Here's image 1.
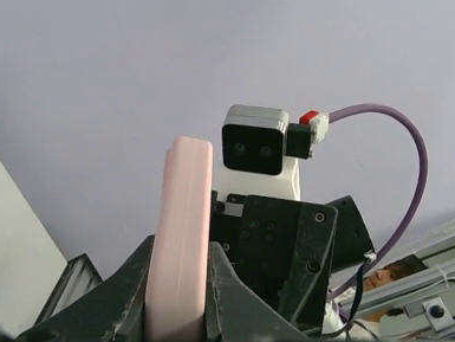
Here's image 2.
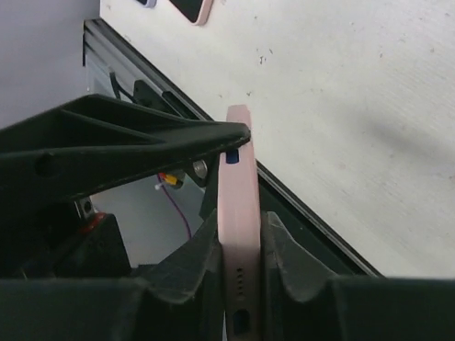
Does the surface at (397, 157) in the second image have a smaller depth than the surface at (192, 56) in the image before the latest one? Yes.
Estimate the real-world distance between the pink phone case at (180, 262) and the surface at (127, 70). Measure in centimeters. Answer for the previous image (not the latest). 69.9 cm.
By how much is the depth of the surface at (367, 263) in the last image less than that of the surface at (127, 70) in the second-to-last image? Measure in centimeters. 40.6 cm.
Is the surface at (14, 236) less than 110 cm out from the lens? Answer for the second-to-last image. Yes.
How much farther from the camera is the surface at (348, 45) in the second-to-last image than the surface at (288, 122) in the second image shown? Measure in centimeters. 41.6 cm.
